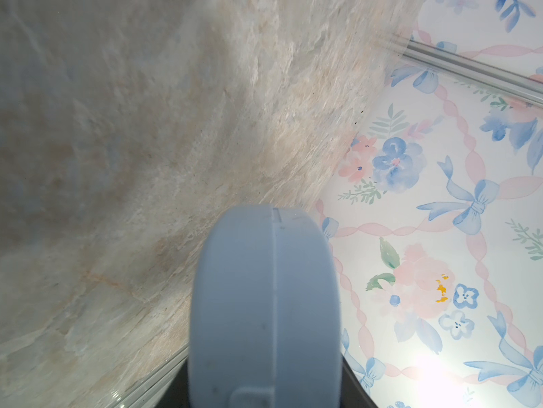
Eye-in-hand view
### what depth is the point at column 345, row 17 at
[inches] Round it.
9 in.

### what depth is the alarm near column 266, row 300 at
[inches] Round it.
2 in.

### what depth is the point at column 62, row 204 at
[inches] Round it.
3 in.

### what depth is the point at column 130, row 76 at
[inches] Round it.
3 in.

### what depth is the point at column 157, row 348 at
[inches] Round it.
9 in.

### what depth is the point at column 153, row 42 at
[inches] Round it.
3 in.

